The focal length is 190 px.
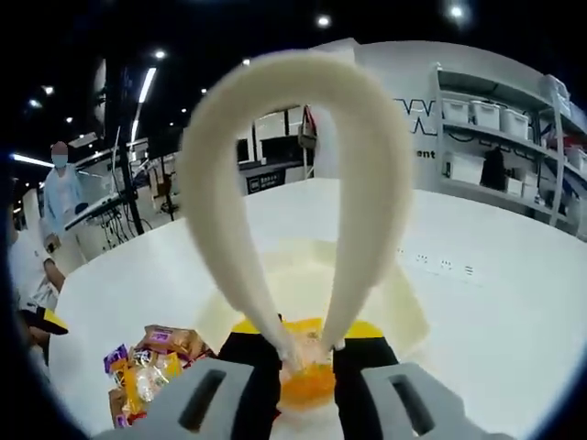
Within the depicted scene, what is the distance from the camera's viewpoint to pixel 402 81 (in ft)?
5.539

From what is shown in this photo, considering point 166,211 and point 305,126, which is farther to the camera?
point 166,211

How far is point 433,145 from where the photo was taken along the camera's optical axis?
1817mm

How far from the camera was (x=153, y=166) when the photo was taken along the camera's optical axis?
3.177 meters

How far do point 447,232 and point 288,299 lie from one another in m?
0.366

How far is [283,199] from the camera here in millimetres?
626

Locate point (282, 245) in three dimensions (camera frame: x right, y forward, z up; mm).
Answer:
(-37, 334, -30)

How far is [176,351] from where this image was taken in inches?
4.71

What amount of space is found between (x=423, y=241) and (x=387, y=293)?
0.190m

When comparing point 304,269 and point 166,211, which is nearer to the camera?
point 304,269

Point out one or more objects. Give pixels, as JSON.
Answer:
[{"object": "orange snack", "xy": [306, 380]}]

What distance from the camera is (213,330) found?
0.160m

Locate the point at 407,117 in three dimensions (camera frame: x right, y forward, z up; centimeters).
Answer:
(128.7, 187.3, 137.7)

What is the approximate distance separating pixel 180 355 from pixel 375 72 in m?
2.926

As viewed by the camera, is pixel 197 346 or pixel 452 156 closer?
pixel 197 346

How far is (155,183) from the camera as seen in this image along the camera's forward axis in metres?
3.329

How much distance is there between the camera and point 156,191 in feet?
11.095

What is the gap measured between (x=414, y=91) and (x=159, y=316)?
9.255ft
